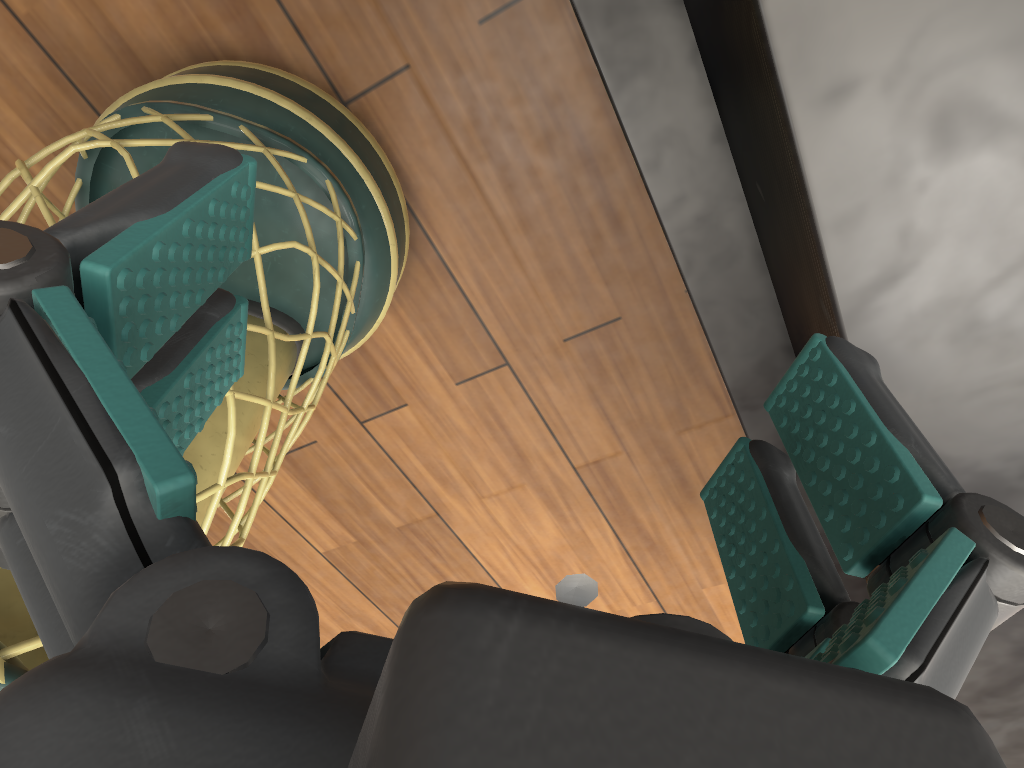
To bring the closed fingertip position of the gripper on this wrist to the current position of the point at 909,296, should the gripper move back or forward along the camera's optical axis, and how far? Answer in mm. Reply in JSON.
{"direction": "forward", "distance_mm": 55}

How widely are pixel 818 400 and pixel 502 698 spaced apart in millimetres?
114

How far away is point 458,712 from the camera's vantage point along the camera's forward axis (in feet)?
0.081

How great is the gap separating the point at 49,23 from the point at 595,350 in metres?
1.171

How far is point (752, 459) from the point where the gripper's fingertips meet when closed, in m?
0.058

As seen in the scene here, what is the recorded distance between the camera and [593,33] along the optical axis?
0.847 ft

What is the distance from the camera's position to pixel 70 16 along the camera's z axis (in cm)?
107.0

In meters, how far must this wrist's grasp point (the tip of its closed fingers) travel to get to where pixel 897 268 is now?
0.126

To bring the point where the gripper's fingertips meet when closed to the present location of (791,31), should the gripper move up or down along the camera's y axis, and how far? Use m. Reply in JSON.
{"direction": "up", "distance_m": 0.077}

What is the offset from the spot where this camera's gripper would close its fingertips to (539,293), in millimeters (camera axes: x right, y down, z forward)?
(58, -186, 1207)

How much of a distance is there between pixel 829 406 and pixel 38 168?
5.075 ft

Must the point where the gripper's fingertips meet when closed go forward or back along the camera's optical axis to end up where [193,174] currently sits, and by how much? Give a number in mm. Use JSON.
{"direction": "back", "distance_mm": 36}

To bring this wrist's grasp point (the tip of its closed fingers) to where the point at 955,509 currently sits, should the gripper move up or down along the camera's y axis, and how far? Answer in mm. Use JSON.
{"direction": "down", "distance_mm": 25}

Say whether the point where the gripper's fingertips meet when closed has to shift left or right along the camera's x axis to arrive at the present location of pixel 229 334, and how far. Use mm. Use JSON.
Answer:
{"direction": "left", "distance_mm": 56}

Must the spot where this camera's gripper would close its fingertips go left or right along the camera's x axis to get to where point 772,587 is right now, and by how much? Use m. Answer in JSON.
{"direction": "right", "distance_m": 0.050}

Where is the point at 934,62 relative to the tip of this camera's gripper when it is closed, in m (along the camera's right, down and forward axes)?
(0.102, -0.071, 0.017)

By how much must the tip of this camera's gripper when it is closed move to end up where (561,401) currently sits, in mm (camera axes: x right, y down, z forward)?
(118, 49, 1378)

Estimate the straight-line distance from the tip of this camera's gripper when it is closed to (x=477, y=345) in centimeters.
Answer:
129.9

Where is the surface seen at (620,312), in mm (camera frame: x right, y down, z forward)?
(234, -154, 1361)

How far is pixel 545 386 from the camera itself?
1490 millimetres
